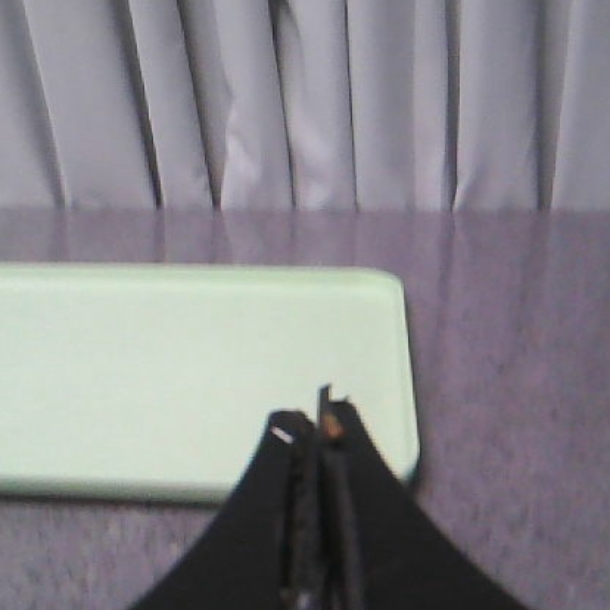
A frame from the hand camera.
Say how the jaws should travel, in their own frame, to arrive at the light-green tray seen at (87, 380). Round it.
0.13 meters left, then 0.14 meters down, then 0.27 meters forward

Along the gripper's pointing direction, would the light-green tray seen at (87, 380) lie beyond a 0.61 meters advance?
no

